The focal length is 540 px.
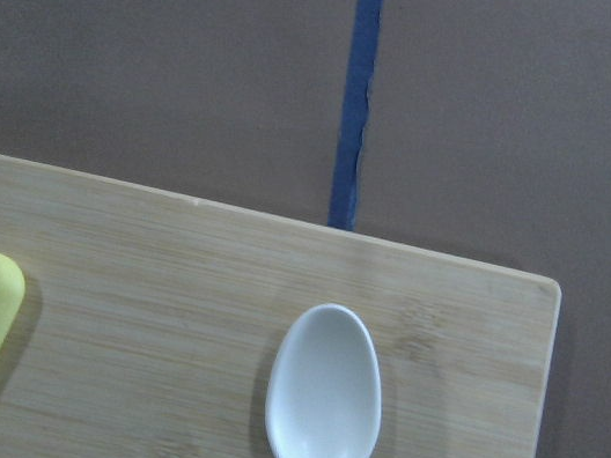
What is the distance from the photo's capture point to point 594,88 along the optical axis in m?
0.194

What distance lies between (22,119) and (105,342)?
86 mm

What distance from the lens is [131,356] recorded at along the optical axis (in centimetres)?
16.8

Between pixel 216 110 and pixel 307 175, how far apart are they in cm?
4.0

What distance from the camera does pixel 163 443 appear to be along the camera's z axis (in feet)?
0.543

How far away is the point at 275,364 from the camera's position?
0.531ft

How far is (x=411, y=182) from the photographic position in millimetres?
189

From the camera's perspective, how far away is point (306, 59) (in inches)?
7.61

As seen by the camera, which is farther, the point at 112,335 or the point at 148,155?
the point at 148,155

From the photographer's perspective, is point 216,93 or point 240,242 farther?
point 216,93

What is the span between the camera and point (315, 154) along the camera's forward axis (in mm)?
190

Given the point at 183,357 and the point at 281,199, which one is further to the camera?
the point at 281,199

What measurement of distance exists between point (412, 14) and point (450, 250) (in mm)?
87

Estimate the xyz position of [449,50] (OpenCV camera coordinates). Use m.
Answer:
(0.052, -0.065, 0.194)

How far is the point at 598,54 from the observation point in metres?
0.195

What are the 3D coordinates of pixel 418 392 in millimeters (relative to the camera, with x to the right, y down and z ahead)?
(35, 51, 168)

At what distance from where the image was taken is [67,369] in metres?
0.167

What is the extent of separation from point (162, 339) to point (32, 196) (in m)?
0.062

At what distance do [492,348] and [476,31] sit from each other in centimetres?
11.3

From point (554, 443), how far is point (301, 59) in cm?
15.9

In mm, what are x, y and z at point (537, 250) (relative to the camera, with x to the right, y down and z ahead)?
(81, 7, 188)
